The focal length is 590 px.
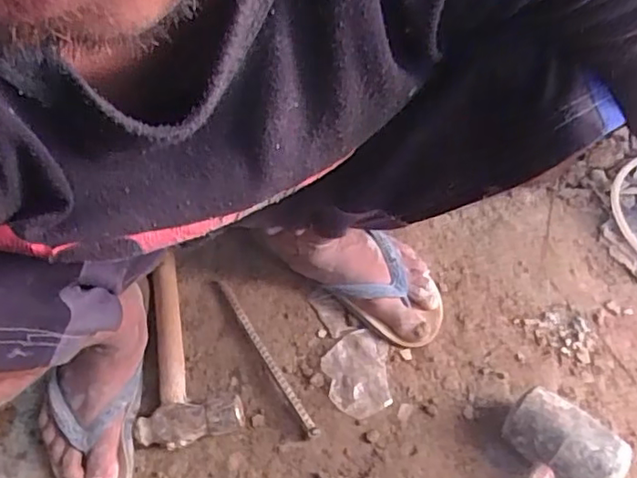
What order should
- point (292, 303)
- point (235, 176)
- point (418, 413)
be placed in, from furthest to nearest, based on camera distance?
point (292, 303)
point (418, 413)
point (235, 176)

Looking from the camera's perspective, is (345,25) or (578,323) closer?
(345,25)

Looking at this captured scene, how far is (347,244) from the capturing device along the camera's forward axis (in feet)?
2.191

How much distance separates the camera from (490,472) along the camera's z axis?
602 mm

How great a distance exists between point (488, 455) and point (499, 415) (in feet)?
0.154

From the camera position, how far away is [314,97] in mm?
268

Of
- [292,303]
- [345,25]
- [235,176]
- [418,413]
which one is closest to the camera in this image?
[345,25]

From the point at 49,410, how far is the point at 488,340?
0.486 metres

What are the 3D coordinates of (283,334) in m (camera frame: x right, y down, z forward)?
(-0.041, 0.111, 0.687)

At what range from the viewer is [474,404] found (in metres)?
0.651

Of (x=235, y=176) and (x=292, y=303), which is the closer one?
(x=235, y=176)

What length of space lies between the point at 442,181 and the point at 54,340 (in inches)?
9.43

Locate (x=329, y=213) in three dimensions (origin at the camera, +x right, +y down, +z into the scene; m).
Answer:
(0.007, -0.018, 0.404)

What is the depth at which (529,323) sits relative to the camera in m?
0.708

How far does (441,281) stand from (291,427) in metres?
0.258

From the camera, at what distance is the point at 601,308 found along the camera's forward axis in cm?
73.0

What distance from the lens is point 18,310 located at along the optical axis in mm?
296

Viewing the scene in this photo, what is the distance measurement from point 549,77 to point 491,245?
1.618ft

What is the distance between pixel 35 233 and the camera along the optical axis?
247 mm

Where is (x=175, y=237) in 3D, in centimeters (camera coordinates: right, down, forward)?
(-6.9, -0.1, 28.1)

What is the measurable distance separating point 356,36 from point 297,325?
482 millimetres

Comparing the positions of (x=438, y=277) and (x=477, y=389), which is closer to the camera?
(x=477, y=389)

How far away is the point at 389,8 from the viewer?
0.244m
